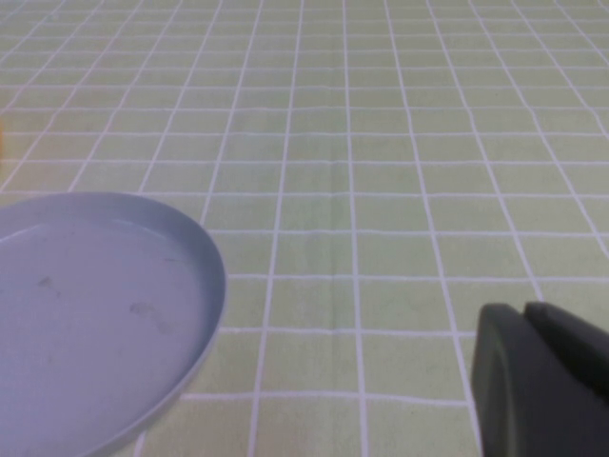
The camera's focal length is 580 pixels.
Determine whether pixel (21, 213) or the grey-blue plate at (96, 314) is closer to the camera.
the grey-blue plate at (96, 314)

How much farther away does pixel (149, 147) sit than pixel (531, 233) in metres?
approximately 0.092 m

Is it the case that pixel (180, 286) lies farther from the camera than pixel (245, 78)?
no

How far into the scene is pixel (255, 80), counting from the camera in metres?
approximately 0.551 m

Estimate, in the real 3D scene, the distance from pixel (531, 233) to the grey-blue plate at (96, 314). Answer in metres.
approximately 0.261 m

